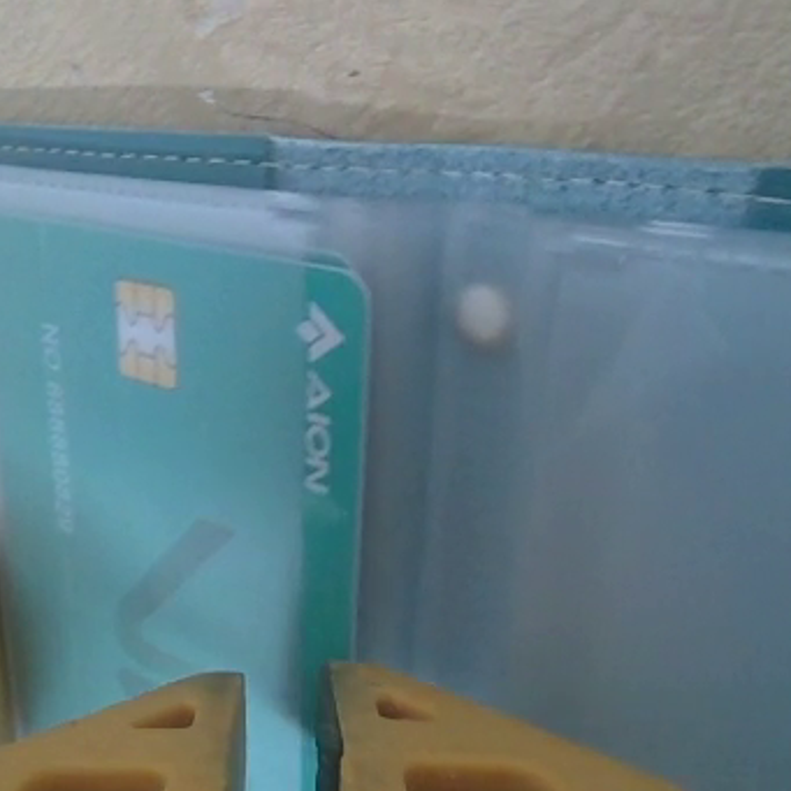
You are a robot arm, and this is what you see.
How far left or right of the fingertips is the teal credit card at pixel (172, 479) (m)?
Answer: 0.013 metres to the left
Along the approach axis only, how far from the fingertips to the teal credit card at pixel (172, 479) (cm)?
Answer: 1.8 centimetres
